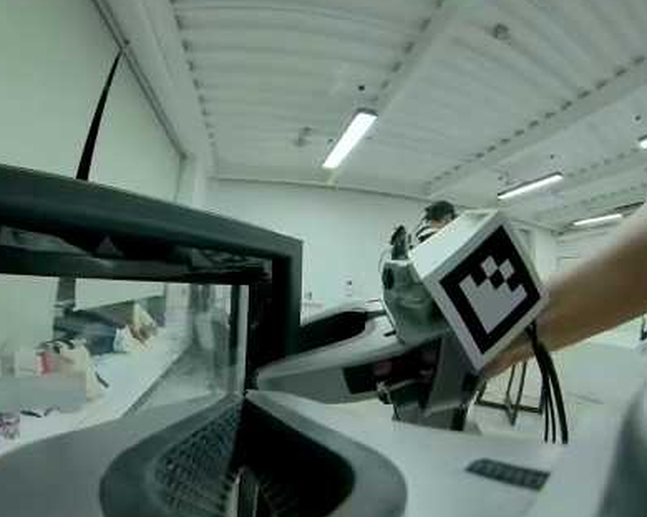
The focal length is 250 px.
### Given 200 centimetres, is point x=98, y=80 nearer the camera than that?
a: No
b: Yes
b

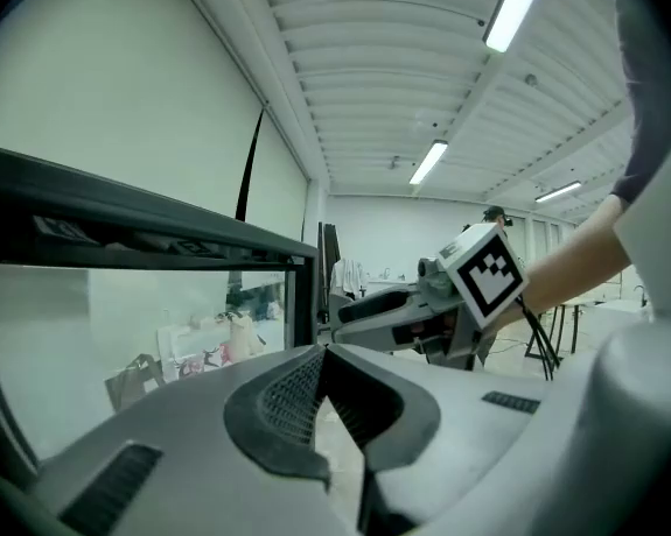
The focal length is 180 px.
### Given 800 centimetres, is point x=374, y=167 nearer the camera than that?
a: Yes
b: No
a

